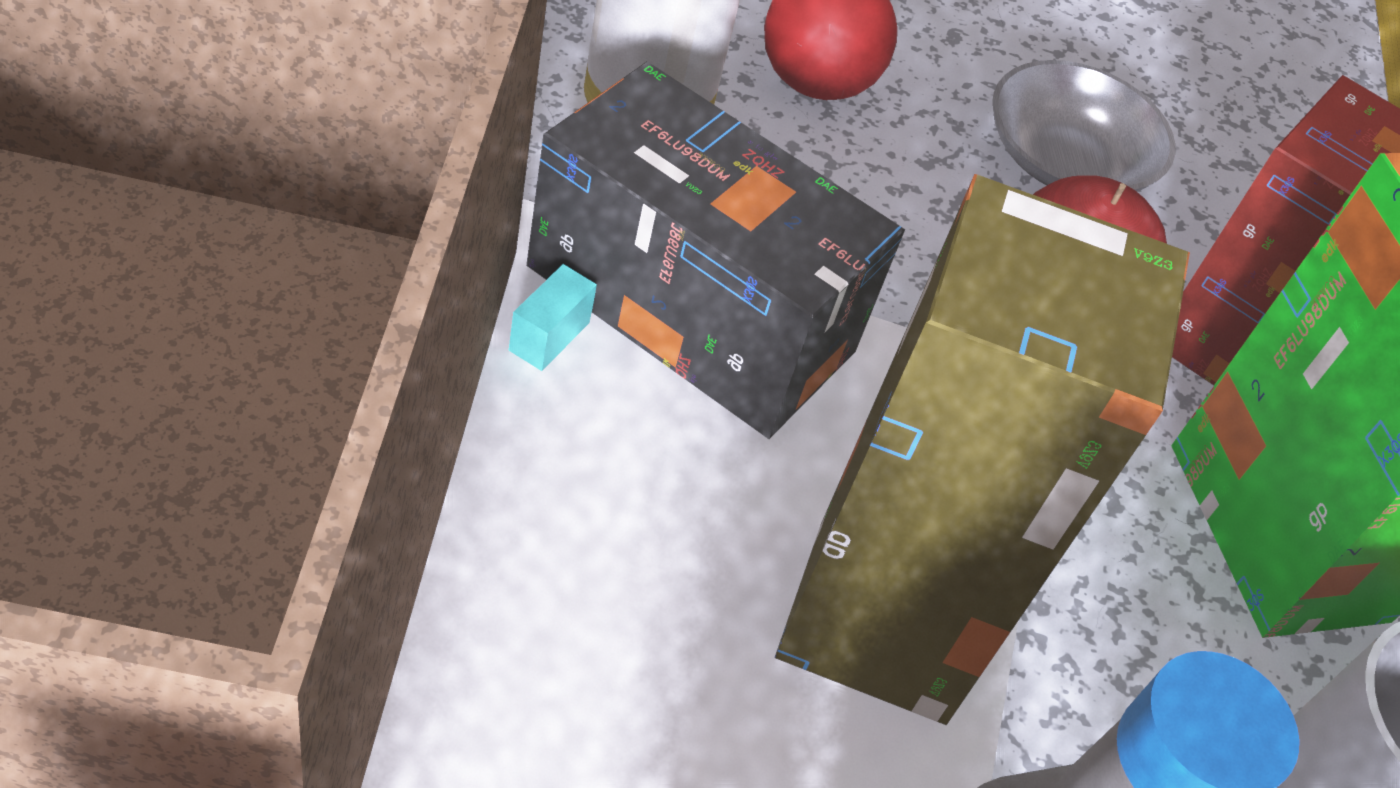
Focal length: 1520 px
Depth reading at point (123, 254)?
Depth: 60.6 cm.
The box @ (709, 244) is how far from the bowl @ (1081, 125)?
roughly 29.0 cm
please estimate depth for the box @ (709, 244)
Around 56.4 cm.
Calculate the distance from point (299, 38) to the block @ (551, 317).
The distance is about 14.1 cm.
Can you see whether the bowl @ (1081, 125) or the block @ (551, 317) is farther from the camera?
The bowl is the more distant one.
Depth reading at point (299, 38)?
Roughly 56.3 cm.
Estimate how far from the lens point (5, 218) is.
Looks like 60.7 cm.
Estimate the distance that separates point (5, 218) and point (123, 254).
About 5.0 cm apart.
